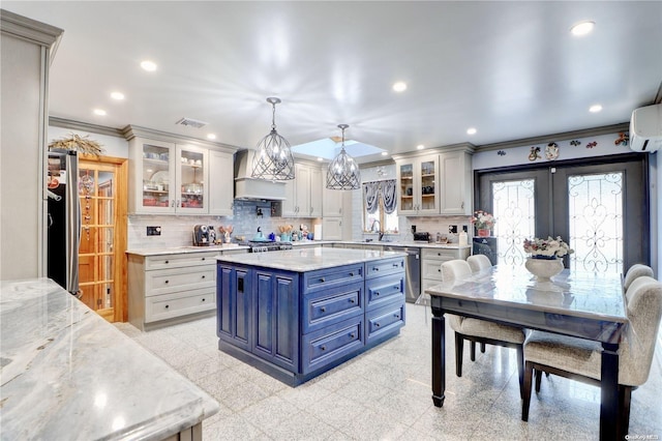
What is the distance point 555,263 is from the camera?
2484 millimetres

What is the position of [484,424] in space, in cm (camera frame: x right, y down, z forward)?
(94, 125, 204)

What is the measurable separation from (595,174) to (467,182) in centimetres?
154

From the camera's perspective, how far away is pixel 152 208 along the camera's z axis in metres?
4.24

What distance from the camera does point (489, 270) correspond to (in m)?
3.14

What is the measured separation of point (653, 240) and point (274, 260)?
4.32 m

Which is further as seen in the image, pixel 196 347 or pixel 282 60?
pixel 196 347

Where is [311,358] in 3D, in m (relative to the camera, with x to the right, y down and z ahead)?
(-0.15, 1.08, 2.61)

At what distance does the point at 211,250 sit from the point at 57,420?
13.0 feet

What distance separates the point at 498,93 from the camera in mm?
3088

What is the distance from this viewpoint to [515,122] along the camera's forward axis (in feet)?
13.1

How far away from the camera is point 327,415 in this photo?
7.10 feet

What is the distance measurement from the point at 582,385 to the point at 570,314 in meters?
1.25

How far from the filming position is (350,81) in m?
2.81

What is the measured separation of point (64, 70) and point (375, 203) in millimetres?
4902

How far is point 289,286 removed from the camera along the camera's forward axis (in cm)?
258

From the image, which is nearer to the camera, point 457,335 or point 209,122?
point 457,335

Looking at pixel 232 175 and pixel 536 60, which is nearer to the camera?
pixel 536 60

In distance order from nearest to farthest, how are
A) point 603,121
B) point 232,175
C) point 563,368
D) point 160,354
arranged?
point 563,368
point 160,354
point 603,121
point 232,175

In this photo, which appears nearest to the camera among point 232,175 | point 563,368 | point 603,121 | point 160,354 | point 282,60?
point 563,368

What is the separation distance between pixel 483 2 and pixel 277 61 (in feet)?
4.54

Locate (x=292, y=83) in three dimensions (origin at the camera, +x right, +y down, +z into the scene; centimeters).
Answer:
(-33, -116, 283)

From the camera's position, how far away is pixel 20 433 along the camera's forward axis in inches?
21.0
